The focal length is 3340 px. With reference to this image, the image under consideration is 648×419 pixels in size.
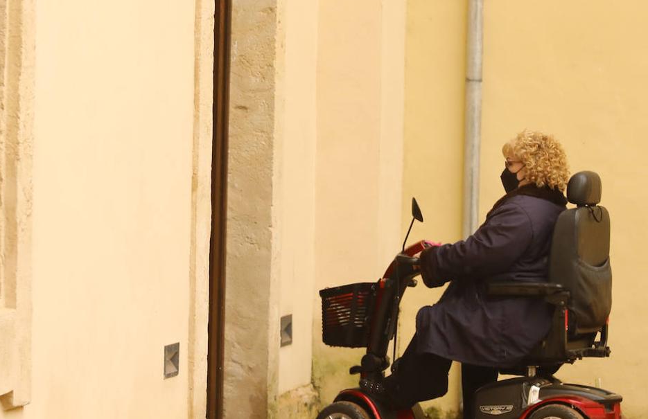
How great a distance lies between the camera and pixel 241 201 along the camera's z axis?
792 inches

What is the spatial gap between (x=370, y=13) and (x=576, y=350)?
5395 millimetres

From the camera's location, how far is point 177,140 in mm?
16121

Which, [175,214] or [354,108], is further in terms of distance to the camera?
[354,108]

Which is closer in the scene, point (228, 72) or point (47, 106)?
point (47, 106)

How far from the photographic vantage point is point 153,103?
605 inches

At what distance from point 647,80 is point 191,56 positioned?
697 cm

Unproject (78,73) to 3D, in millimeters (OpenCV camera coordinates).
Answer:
(-974, -539, 13268)

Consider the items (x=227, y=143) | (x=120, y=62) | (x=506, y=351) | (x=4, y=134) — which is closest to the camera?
(x=4, y=134)

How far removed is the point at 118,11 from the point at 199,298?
9.12ft

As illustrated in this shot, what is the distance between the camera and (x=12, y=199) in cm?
1186

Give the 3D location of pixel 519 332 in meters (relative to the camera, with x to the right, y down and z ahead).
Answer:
(1.00, 0.63, 17.09)

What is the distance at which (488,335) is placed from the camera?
1715 cm

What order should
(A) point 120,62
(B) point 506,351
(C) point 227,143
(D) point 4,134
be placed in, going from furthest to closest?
1. (C) point 227,143
2. (B) point 506,351
3. (A) point 120,62
4. (D) point 4,134

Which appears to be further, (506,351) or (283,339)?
(283,339)

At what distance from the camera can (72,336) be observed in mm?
13229

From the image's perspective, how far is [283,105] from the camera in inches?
804

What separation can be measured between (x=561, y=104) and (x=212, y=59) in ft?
20.7

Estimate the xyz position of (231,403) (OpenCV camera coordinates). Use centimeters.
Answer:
(-56, 117, 2016)

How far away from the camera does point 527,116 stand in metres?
23.4

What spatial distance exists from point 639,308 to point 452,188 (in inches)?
65.3

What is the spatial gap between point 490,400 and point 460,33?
6730mm

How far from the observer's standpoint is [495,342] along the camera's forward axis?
1713 centimetres
